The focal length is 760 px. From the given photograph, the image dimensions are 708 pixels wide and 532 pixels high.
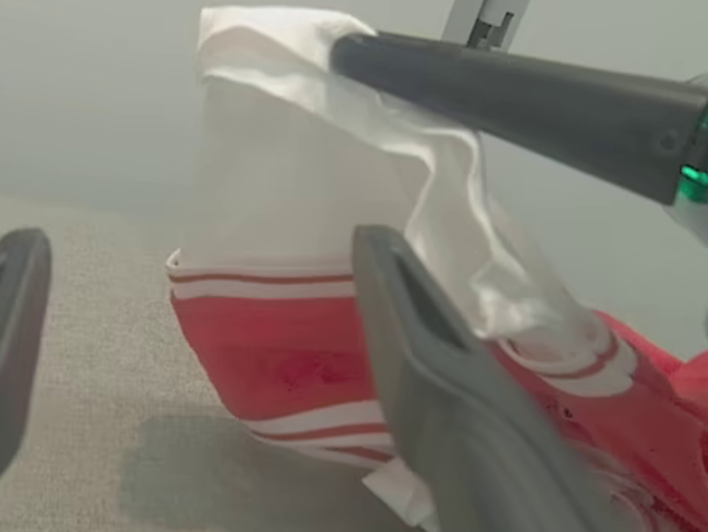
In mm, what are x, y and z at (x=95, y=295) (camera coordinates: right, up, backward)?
(-123, -15, -360)

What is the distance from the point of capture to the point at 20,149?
671 mm

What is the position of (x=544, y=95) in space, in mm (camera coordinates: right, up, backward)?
(38, 35, -162)

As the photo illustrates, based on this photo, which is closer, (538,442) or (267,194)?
(538,442)

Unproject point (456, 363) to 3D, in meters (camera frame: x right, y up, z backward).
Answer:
(0.010, -0.010, -0.084)

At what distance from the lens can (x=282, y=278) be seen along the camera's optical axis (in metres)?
0.20

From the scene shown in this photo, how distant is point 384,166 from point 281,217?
31mm

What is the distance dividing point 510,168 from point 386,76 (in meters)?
0.66

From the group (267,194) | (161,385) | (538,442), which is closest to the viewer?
(538,442)

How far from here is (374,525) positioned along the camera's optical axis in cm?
29.5

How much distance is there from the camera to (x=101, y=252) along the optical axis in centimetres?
40.3

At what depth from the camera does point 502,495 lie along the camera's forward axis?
0.07 metres

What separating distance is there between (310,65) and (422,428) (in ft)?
0.39

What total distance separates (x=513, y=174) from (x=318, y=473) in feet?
1.92

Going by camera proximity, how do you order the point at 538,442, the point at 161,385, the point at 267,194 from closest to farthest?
1. the point at 538,442
2. the point at 267,194
3. the point at 161,385

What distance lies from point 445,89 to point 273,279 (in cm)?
6.7

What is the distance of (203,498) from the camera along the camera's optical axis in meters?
0.28

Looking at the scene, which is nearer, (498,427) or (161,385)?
(498,427)

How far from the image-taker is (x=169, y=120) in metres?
0.70

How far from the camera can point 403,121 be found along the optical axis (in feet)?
0.60

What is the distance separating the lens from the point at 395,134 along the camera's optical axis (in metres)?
0.18

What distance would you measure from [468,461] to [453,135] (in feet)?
0.38
